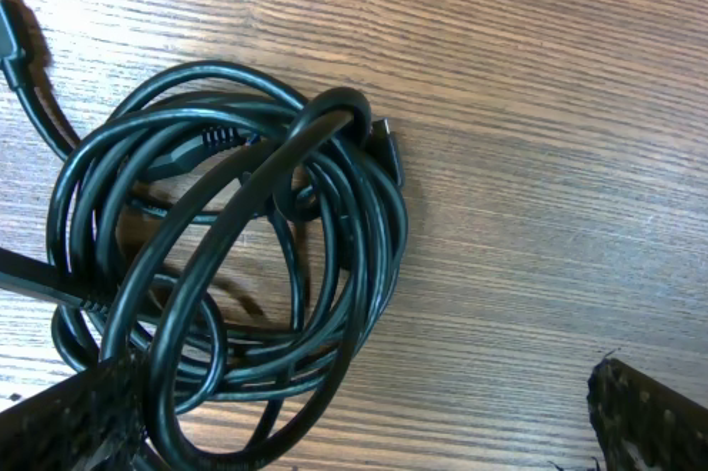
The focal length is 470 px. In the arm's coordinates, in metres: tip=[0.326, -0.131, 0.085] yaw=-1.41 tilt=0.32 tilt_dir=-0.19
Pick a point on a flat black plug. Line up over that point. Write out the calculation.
Flat black plug: at (7, 267)
Where the gripper would land: (353, 285)
Gap right in the image ≈ -0.109 m
Gap up in the image ≈ 0.009 m
Image right, in the arm's axes = (cos(yaw), sin(yaw)) = (cos(-1.41), sin(-1.41)) = (0.160, -0.987)
Image up, in the arm's axes = (-sin(yaw), cos(yaw)) = (0.987, 0.160)
Move = gap right × image right + gap up × image up = -0.109 × (0.160, -0.987) + 0.009 × (0.987, 0.160) = (-0.009, 0.109) m
Goal = tip + move = (0.326, -0.131) + (-0.009, 0.109) = (0.317, -0.022) m
Distance to move = √((-0.009)² + 0.109²) = 0.109 m
Lined up to begin with (within 0.02 m)? 0.109 ≥ 0.02, so no
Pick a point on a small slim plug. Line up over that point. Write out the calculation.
Small slim plug: at (388, 137)
Where the gripper would land: (353, 285)
Gap right in the image ≈ 0.015 m
Gap up in the image ≈ 0.050 m
Image right, in the arm's axes = (cos(yaw), sin(yaw)) = (cos(-1.41), sin(-1.41)) = (0.160, -0.987)
Image up, in the arm's axes = (-sin(yaw), cos(yaw)) = (0.987, 0.160)
Move = gap right × image right + gap up × image up = 0.015 × (0.160, -0.987) + 0.050 × (0.987, 0.160) = (0.052, -0.007) m
Goal = tip + move = (0.326, -0.131) + (0.052, -0.007) = (0.378, -0.138) m
Distance to move = √(0.052² + (-0.007)²) = 0.052 m
Lined up to begin with (within 0.02 m)? 0.052 ≥ 0.02, so no
